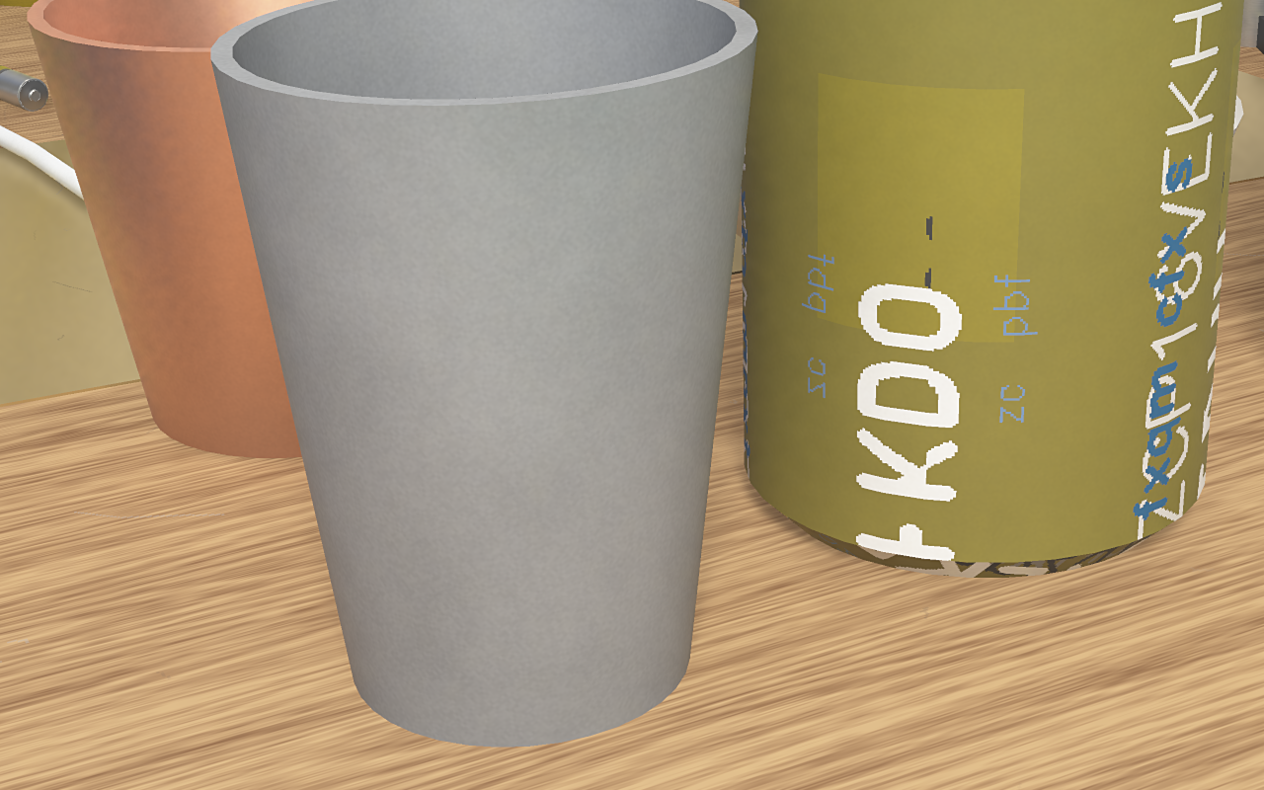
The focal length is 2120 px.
How far is the battery near (22, 90) away from the cup near (500, 334)? Answer: The distance separating the battery near (22, 90) and the cup near (500, 334) is roughly 42.7cm.
Range to the battery near (22, 90)? Answer: The battery near (22, 90) has a depth from the camera of 66.2cm.
Which sits further from the lens, the surface at (884, 109) or the surface at (477, 322)? Answer: Between the surface at (477, 322) and the surface at (884, 109), the more distant from the lens is the surface at (884, 109).
what depth is the cup near (500, 334) at Answer: The cup near (500, 334) sits 28.2cm from the camera.
How much distance separates the camera from the surface at (936, 333)? Answer: Measured from the camera, the surface at (936, 333) is 33.9cm away.
How much distance separates the camera from the surface at (423, 259)? Answer: From the viewpoint of this photo, the surface at (423, 259) is 27.7cm away.
How long would a straight line from the surface at (318, 0) to the surface at (936, 333) be? Answer: In the real scene, the surface at (318, 0) and the surface at (936, 333) are separated by 11.0cm, point to point.
